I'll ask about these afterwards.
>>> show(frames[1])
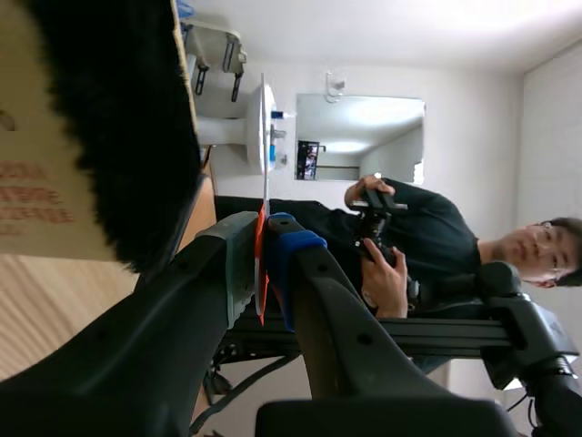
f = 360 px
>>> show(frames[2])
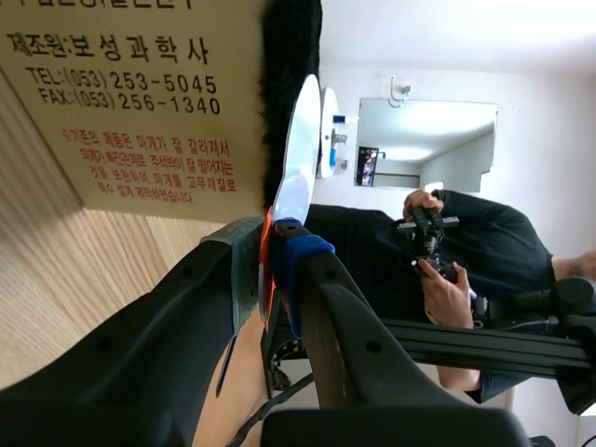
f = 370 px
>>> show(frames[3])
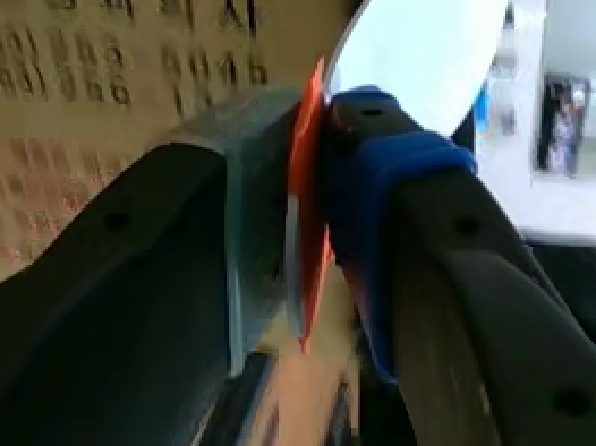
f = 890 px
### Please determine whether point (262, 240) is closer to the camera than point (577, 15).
Yes.

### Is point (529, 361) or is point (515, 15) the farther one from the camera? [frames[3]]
Point (515, 15).

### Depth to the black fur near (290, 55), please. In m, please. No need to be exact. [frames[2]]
0.1 metres.

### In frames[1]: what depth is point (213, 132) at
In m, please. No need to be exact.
2.3 metres.

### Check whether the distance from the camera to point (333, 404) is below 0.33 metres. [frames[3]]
No.

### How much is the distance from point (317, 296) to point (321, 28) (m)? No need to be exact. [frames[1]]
2.2 metres.

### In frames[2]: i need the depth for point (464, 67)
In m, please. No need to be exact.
2.3 metres.

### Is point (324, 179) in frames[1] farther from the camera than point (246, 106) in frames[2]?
Yes.

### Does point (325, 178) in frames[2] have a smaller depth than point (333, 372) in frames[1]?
No.

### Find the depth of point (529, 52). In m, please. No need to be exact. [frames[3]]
2.5 metres.

